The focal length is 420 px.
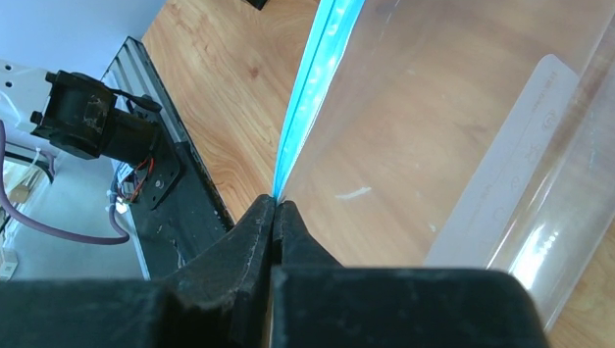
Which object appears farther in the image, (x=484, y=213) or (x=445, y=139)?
(x=445, y=139)

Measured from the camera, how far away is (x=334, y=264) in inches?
3.58

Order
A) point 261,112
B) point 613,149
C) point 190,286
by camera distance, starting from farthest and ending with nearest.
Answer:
point 261,112, point 613,149, point 190,286

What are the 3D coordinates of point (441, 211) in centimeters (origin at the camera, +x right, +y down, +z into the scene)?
(8.9, 2.4, 28.3)

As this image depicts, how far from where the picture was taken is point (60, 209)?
718mm

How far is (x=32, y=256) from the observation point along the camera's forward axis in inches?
28.94

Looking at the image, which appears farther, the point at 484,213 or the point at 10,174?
the point at 10,174

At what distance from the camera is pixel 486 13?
0.30m

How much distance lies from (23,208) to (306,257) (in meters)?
0.97

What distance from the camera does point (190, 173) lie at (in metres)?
0.48

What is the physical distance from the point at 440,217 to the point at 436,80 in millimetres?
103

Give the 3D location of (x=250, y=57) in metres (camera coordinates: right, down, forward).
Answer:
(-0.066, -0.135, 0.480)

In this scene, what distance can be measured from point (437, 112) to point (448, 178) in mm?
52

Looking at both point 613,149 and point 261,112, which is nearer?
point 613,149

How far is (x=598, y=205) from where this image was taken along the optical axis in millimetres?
228

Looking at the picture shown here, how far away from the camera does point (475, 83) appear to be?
0.964 feet

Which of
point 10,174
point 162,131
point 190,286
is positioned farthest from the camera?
point 10,174

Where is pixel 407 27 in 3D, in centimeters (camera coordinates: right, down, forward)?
(8.3, -12.1, 34.7)

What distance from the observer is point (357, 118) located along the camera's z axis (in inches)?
13.88

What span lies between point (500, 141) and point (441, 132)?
1.61 inches

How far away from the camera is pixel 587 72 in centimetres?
25.0

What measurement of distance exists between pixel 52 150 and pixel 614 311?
88.5 cm

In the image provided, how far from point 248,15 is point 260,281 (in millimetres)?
483
